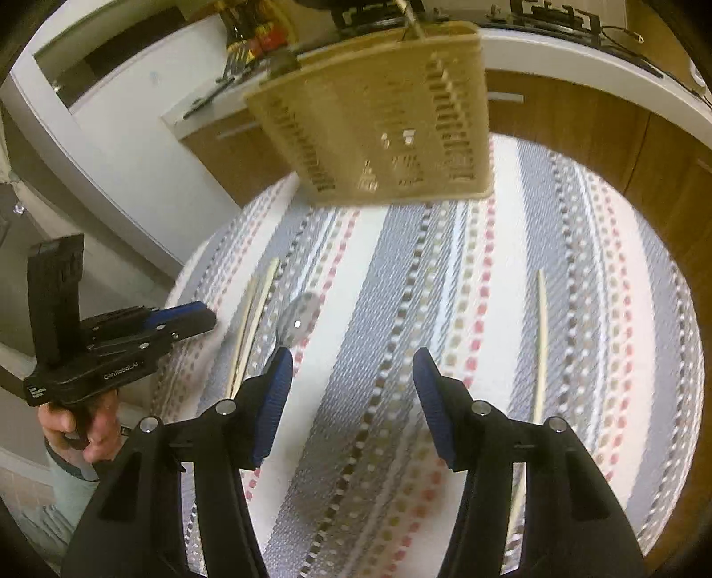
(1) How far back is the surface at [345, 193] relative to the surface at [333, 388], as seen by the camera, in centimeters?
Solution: 6.6 centimeters.
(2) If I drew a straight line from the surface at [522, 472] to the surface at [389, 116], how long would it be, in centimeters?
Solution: 25.2 centimeters.
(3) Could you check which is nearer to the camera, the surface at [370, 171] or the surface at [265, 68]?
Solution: The surface at [370, 171].
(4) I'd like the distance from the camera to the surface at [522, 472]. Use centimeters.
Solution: 11.6 centimeters.
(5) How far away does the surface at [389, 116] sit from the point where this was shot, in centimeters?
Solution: 16.5 centimeters.
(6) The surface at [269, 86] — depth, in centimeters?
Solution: 15.3 centimeters.
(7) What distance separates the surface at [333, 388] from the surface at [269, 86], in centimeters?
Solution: 22.7 centimeters.
